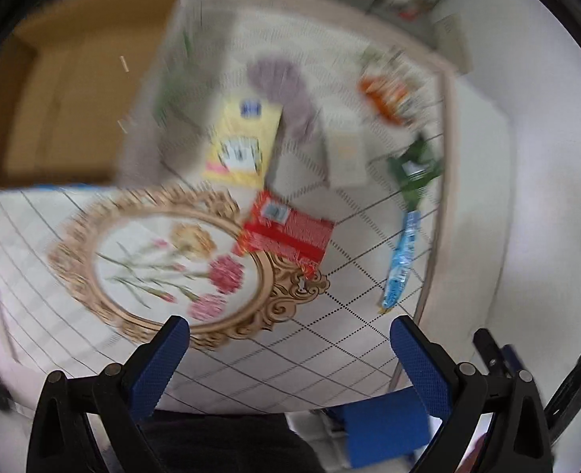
Tell me the distance from the viewpoint to the point at [394, 368].
Answer: 0.370 metres
Give me the direct distance from the point at [348, 85] to the point at [188, 238].
Answer: 0.271 metres
Q: distance between the point at [245, 389] and the point at [202, 409]?
Answer: 0.084 metres
the camera and the point at [202, 409] more than 0.2 metres apart?
Answer: Yes
Report the depth difference of the point at [245, 389] with respect to the point at [135, 276].
Answer: 0.060 metres
Would the point at [348, 85] be more than 0.4 metres from the camera in this shot?
Answer: No
